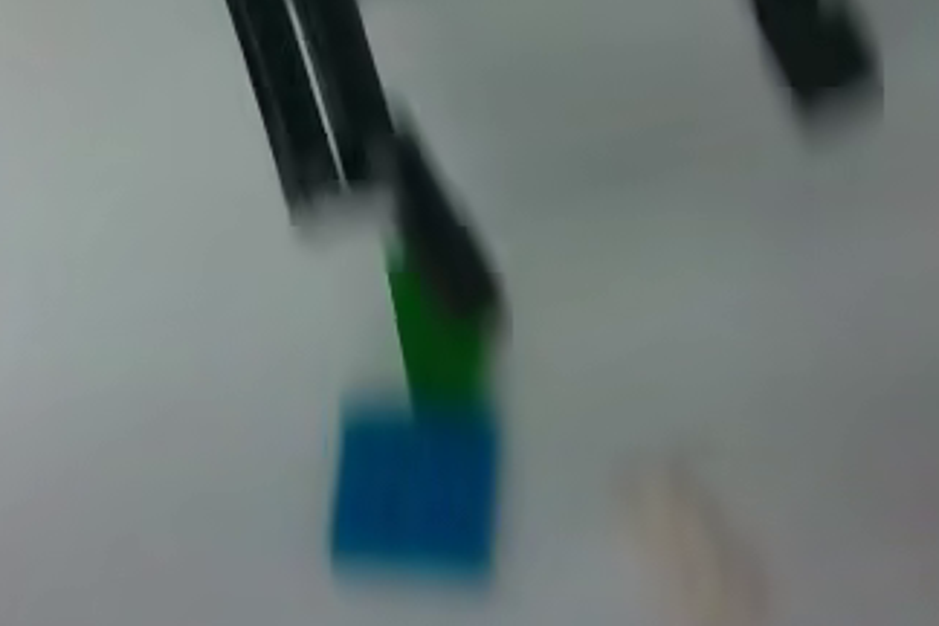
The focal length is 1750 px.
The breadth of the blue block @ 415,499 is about 3.0 cm.
